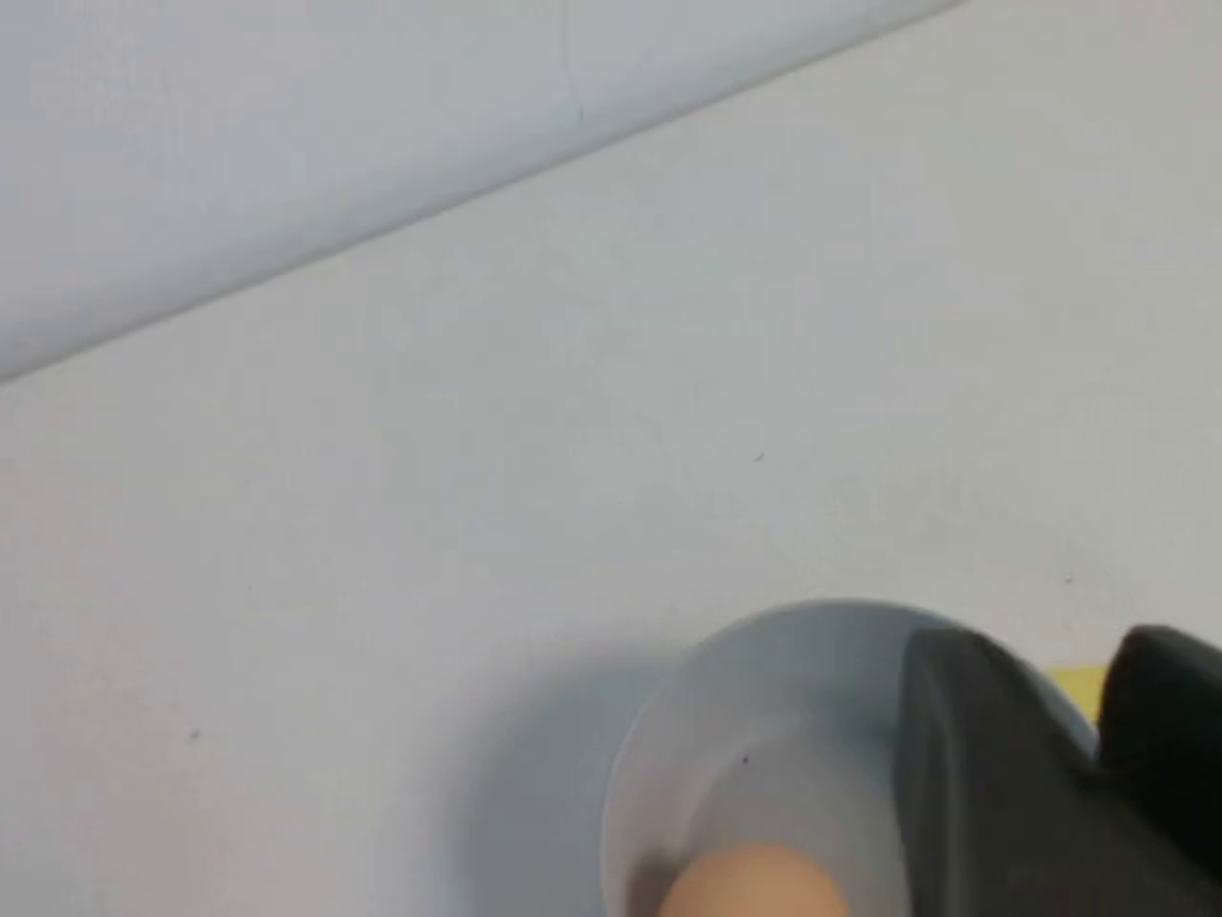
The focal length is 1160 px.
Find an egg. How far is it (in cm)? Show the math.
Location: (760, 879)
Edges: (678, 880), (831, 880)
Size in pixels = 831 - 678 = 153 px
Real size ≈ 4.0 cm
Distance = focal length * real size / size in pixels = 1160 * 4.0 / 153 = 30.3 cm
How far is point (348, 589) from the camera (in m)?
0.382
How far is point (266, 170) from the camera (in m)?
0.439
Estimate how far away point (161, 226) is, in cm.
43.7
